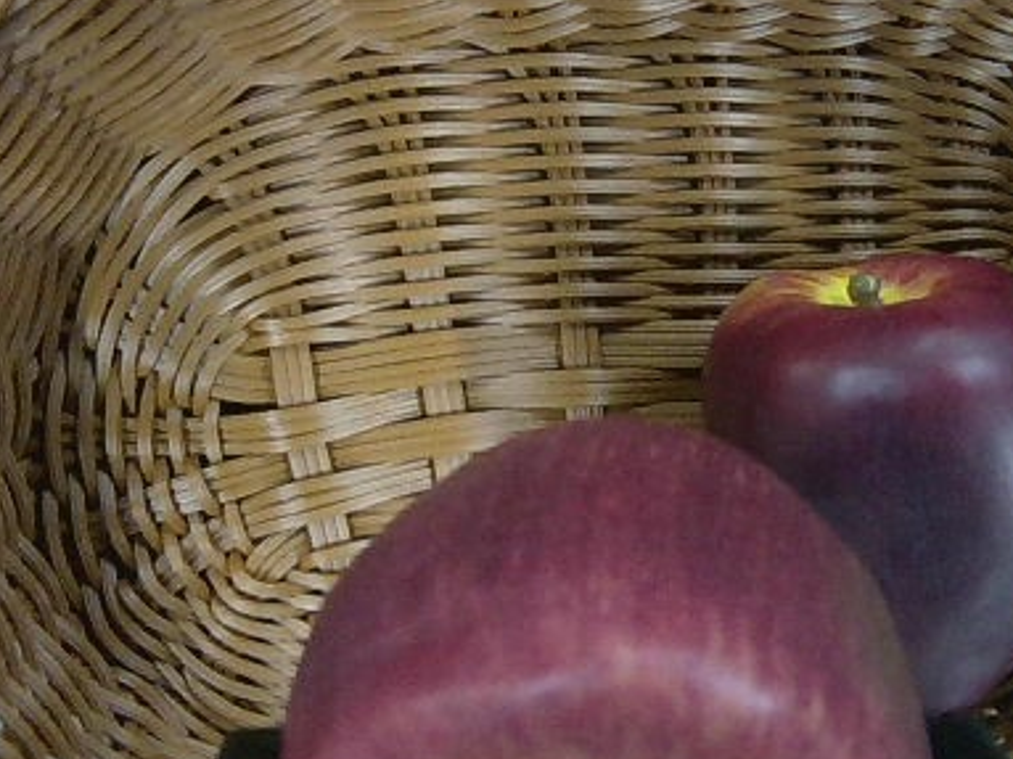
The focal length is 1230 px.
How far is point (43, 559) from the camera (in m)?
0.25
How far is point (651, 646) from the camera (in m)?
0.12
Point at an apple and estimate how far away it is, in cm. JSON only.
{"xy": [604, 715], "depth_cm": 11.6}
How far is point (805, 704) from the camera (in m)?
0.12
